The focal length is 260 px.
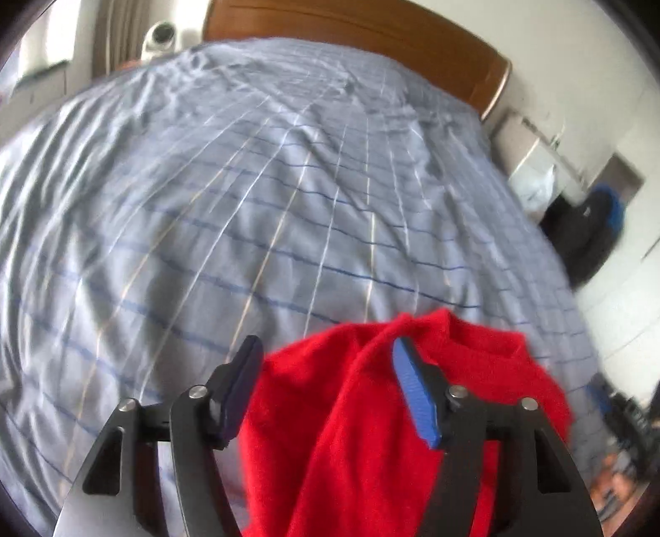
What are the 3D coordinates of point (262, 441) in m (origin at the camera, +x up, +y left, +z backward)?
(-0.099, 0.039, -0.121)

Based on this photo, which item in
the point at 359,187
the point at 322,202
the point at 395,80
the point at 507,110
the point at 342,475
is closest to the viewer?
the point at 342,475

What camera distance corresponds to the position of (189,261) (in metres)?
0.190

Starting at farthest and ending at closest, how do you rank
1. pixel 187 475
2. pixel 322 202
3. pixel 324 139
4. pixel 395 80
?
1. pixel 395 80
2. pixel 324 139
3. pixel 322 202
4. pixel 187 475

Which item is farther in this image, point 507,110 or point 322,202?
point 507,110

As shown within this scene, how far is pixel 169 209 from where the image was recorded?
212 millimetres

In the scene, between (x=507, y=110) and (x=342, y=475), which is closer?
(x=342, y=475)

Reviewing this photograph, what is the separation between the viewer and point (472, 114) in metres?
1.021

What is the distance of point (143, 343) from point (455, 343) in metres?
0.248

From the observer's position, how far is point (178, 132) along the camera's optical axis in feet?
0.997

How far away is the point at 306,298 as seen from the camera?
0.673 ft

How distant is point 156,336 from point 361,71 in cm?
110.0

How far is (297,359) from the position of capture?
0.527ft

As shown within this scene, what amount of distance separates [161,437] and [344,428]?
0.111 metres

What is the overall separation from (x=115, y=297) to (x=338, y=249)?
202 millimetres

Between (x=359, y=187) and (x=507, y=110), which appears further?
(x=507, y=110)

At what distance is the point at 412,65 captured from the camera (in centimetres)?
102.3

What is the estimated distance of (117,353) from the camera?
0.122 metres

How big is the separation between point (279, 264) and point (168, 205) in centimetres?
13.1

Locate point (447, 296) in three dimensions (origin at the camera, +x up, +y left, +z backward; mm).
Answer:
(-29, -122, -248)

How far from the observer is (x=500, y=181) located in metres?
0.612

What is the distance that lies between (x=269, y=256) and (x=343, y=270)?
0.067 meters

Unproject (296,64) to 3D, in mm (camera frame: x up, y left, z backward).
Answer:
(794, 127, -767)
